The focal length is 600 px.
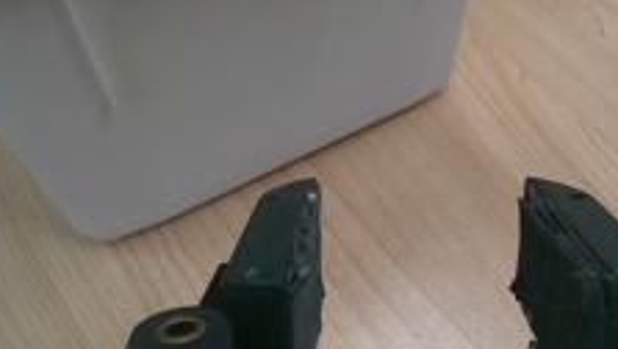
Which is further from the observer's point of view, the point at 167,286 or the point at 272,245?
the point at 167,286

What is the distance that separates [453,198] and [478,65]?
7.3 centimetres

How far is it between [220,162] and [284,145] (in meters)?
0.024

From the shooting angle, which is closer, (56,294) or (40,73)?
(40,73)

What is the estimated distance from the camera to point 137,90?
0.168 meters

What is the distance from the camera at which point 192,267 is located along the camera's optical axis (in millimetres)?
208

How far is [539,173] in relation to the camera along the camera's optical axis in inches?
8.75

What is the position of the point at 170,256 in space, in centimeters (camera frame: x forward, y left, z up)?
(21.1, 4.7, -2.8)

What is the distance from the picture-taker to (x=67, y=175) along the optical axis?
182 mm

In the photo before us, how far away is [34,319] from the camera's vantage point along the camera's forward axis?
0.201 m

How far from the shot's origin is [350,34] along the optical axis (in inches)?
7.67

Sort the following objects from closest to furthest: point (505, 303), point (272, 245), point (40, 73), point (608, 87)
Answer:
point (272, 245) → point (40, 73) → point (505, 303) → point (608, 87)

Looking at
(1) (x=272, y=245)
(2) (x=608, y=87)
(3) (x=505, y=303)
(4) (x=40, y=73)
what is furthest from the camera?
(2) (x=608, y=87)

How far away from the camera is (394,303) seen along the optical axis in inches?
7.64

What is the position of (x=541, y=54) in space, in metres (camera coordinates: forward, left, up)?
(0.262, -0.104, 0.054)

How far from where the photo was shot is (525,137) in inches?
9.17

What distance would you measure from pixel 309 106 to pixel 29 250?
0.108m

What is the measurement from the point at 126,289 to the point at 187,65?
0.081m

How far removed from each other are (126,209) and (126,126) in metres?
0.036

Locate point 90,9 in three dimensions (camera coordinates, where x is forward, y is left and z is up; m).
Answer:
(0.145, 0.050, 0.038)

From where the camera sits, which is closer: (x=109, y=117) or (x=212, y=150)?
(x=109, y=117)

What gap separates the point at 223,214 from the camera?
0.721 ft

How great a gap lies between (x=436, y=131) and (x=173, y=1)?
0.121 m
